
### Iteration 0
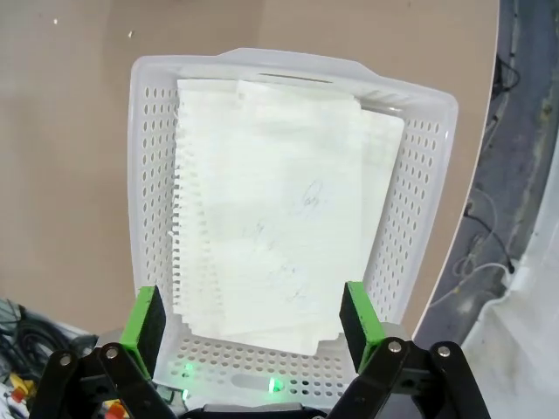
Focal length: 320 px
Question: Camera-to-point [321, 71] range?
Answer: around 177mm

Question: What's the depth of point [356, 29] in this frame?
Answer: around 225mm

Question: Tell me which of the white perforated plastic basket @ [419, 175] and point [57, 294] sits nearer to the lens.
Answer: the white perforated plastic basket @ [419, 175]

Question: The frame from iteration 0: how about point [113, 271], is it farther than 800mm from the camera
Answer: no

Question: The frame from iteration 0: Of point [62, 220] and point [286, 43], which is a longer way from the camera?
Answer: point [62, 220]


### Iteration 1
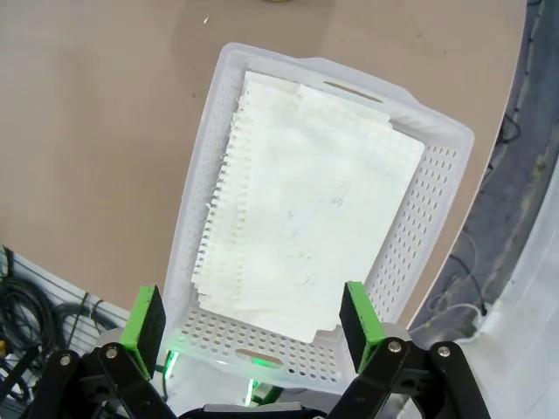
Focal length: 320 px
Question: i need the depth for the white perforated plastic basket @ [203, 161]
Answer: around 251mm

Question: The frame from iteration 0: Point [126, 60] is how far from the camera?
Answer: around 239mm

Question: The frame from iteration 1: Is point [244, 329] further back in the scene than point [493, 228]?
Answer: no

